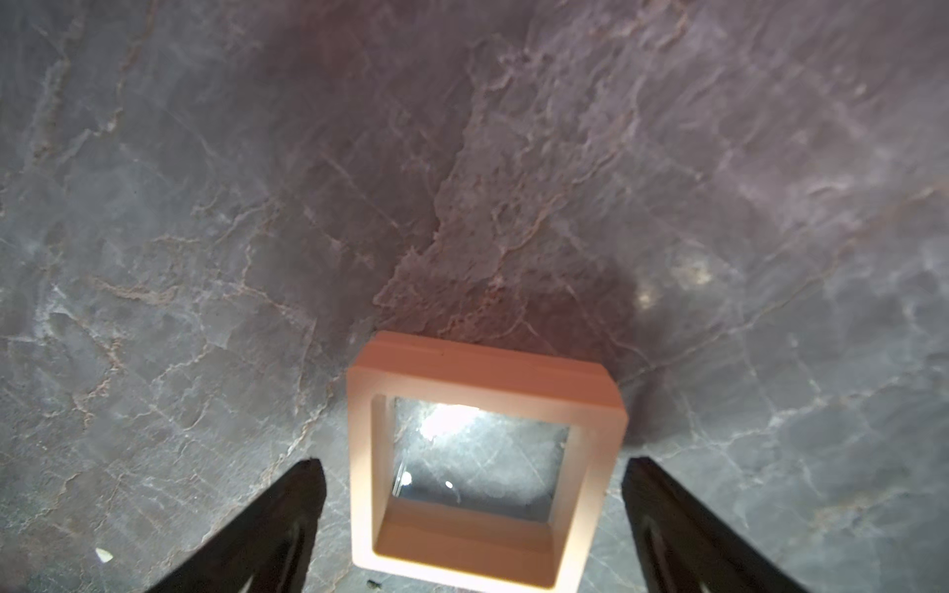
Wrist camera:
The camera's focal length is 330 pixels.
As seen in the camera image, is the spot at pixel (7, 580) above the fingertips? no
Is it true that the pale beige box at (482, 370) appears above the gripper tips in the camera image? yes
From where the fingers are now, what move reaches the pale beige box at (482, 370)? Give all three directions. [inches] right: 0.1 in, up: 1.2 in, forward: 0.3 in
